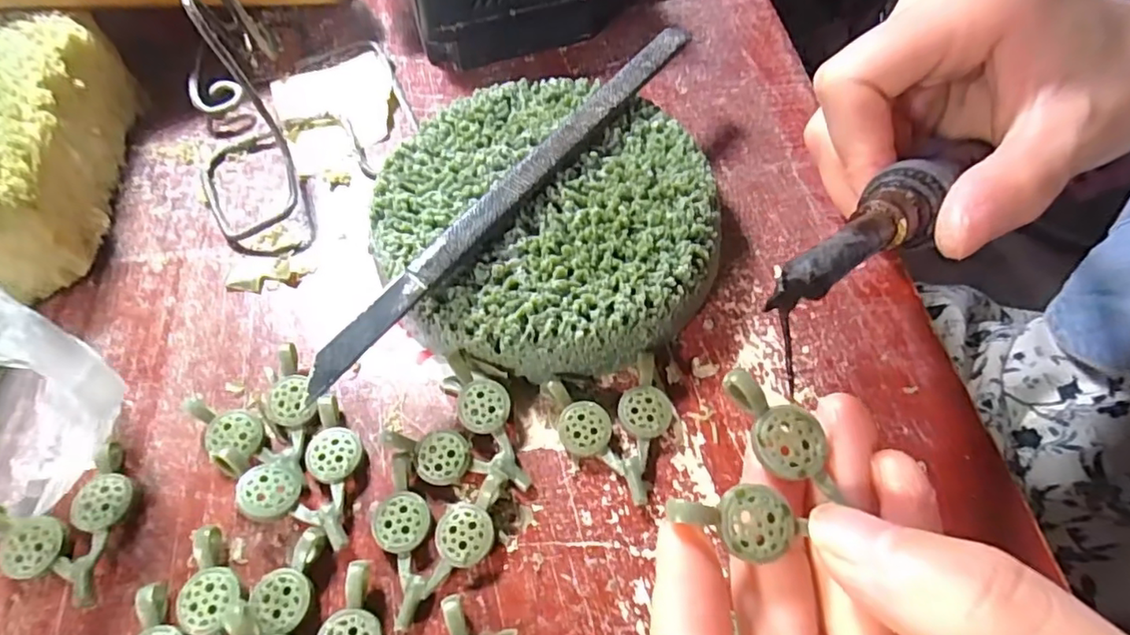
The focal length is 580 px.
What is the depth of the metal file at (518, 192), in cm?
16.7
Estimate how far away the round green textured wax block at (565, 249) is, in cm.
17.7
